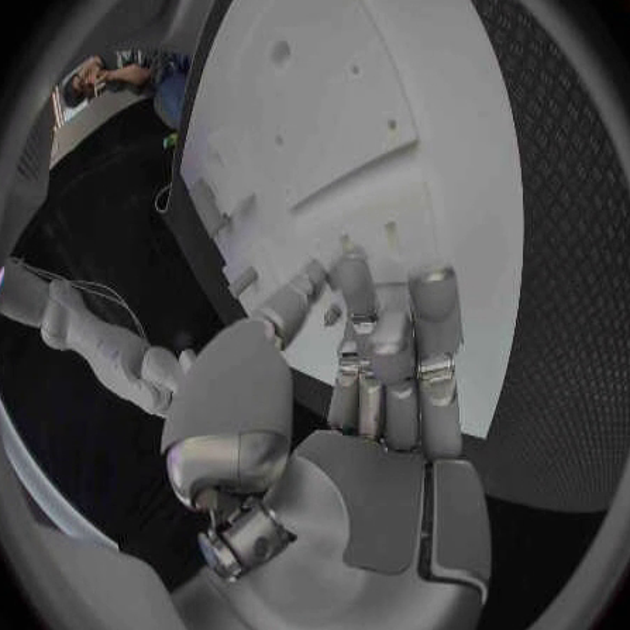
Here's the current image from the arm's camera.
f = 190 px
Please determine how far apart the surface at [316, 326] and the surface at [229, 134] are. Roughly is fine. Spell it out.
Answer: one hundred ninety-nine millimetres
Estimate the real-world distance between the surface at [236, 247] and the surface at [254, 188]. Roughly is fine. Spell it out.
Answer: one hundred nine millimetres
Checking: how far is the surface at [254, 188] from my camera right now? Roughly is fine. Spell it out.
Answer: one hundred seventy millimetres
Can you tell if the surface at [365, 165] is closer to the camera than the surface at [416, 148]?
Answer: no
